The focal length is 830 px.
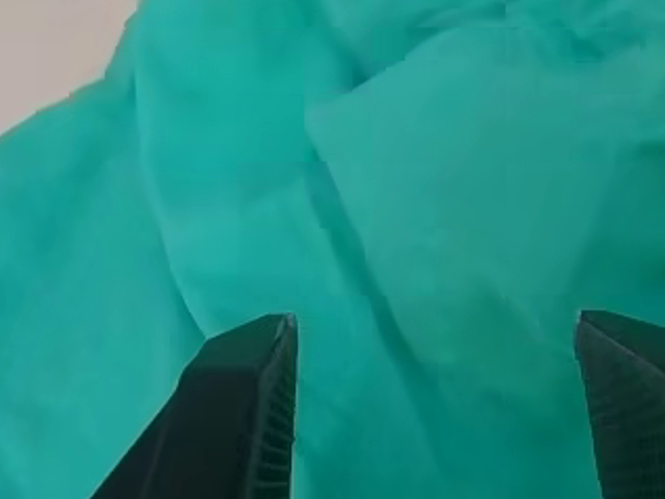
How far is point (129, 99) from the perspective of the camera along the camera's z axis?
25.2cm

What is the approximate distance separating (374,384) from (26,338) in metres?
0.101

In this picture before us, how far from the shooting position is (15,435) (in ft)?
0.618

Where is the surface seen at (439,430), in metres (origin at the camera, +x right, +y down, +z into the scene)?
(0.018, 0.030, 0.138)

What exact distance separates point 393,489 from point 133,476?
0.238 ft

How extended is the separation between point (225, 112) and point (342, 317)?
0.075 m

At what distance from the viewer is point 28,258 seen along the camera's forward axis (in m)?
0.223

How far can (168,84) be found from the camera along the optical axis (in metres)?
0.216

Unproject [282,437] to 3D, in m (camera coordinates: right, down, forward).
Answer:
(-0.006, 0.021, 0.093)

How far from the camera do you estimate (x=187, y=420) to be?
0.075 m

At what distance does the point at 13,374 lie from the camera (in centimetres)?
20.0

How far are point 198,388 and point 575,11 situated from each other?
0.445 feet

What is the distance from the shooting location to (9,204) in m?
0.235

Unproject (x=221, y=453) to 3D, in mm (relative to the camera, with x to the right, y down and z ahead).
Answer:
(-9, 17, 71)

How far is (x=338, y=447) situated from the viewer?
0.469 feet

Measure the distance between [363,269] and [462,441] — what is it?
0.038 meters

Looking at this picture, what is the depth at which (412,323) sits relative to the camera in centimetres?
14.4

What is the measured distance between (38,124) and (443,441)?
0.175 metres
